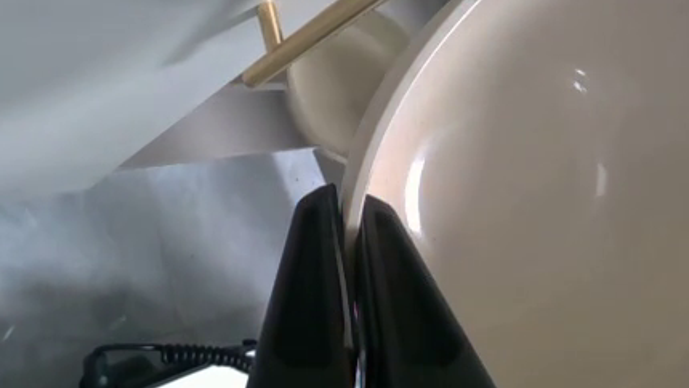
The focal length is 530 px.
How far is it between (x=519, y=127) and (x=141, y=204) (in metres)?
0.701

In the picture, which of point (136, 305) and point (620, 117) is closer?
point (620, 117)

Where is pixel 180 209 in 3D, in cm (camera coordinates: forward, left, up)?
(81.2, 26.1, -2.5)

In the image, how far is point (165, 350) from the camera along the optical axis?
0.569 m

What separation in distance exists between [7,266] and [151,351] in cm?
24.1

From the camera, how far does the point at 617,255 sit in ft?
0.618

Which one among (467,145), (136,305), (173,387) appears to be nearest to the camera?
(467,145)

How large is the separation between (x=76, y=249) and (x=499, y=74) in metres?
0.692

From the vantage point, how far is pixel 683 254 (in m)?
0.188

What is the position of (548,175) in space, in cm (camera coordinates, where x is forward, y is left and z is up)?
(17.7, -6.7, 0.6)

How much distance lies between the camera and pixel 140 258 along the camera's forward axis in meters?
0.756

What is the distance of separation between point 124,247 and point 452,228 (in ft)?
2.234

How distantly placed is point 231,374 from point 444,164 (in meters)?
0.490

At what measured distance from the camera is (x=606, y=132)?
7.04 inches

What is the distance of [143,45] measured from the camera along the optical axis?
0.239 meters

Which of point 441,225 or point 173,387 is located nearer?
point 441,225

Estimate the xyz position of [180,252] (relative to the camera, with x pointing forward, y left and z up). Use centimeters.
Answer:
(80.2, 26.0, -9.3)

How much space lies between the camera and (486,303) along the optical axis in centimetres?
17.4

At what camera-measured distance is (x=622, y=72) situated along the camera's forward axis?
0.169 m

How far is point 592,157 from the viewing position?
0.594 feet

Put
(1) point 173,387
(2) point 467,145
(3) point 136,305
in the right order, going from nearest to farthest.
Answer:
(2) point 467,145 < (1) point 173,387 < (3) point 136,305

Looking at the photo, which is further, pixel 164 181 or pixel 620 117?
pixel 164 181

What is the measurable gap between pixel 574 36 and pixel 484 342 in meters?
0.097
